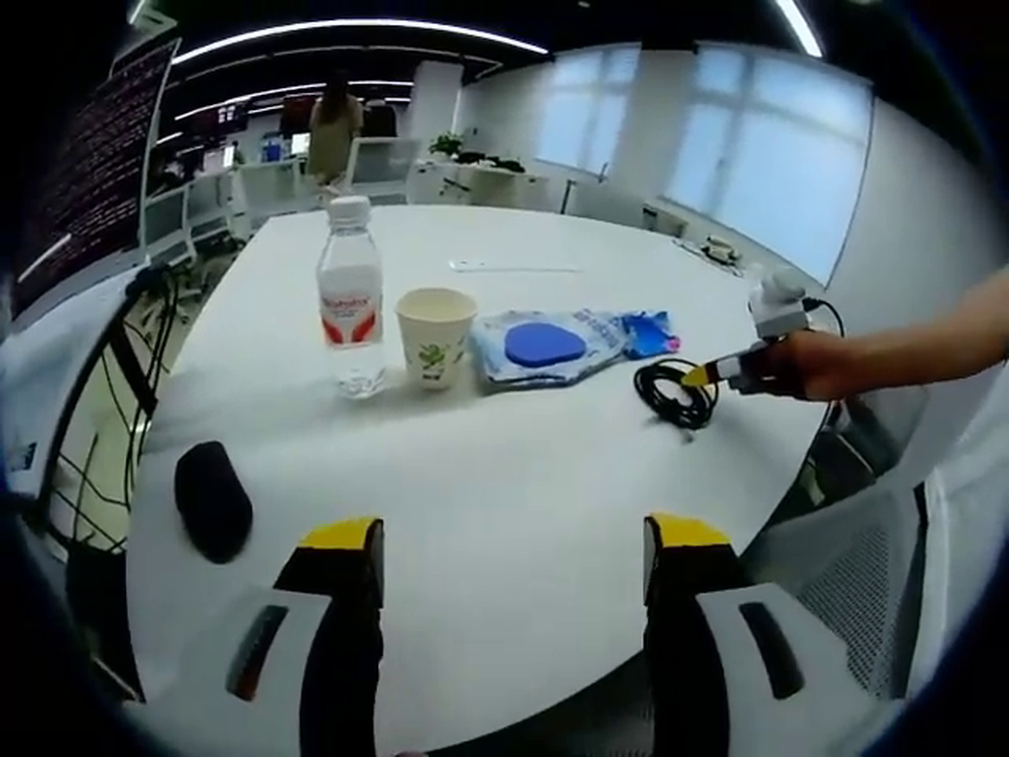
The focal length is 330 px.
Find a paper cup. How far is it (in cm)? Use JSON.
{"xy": [435, 335], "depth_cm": 27.3}
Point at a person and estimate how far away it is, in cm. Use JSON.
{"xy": [331, 134], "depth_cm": 170.0}
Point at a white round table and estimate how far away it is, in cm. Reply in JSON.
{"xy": [521, 473], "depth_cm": 26.1}
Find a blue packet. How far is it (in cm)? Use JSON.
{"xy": [645, 331], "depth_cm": 48.9}
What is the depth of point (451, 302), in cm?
30.9
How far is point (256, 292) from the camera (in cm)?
40.4
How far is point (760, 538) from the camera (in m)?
0.23
